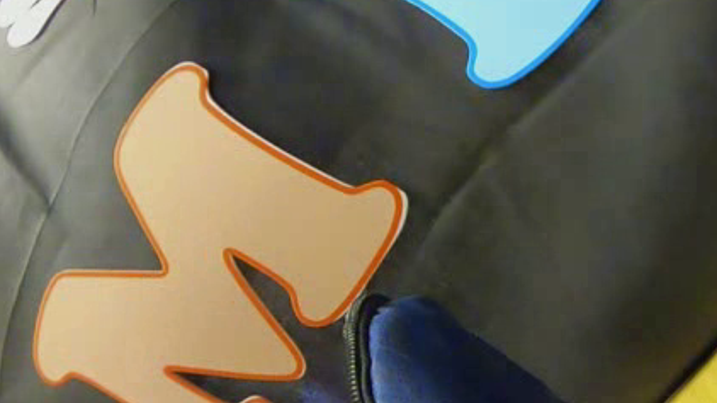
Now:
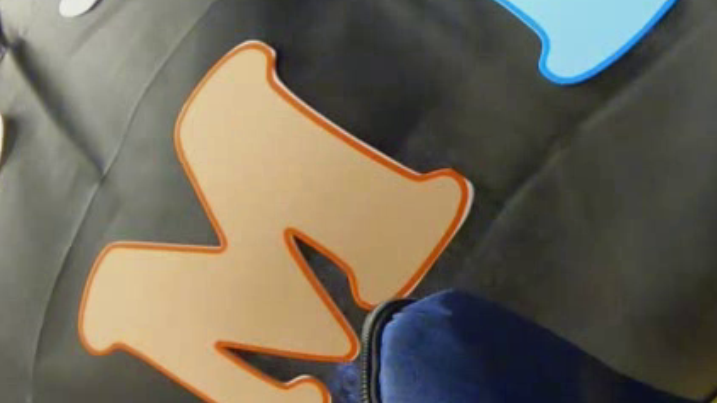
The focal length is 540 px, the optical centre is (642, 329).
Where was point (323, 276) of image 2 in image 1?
[265, 295]
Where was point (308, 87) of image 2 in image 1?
[241, 106]
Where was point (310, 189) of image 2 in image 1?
[246, 208]
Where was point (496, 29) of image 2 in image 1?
[424, 38]
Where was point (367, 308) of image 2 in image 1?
[313, 322]
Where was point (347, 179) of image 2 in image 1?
[283, 196]
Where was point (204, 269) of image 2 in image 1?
[149, 294]
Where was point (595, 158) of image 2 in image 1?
[527, 161]
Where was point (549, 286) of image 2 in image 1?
[490, 292]
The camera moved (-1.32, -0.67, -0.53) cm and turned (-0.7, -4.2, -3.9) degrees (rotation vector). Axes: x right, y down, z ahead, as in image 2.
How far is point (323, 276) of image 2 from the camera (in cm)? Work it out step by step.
Same point in image 1: (265, 295)
Lens distortion: too large to triangulate
Depth by eye ≈ 40.2 cm
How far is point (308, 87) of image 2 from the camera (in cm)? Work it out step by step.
Same point in image 1: (241, 106)
Lens distortion: too large to triangulate
Depth by eye ≈ 34.9 cm
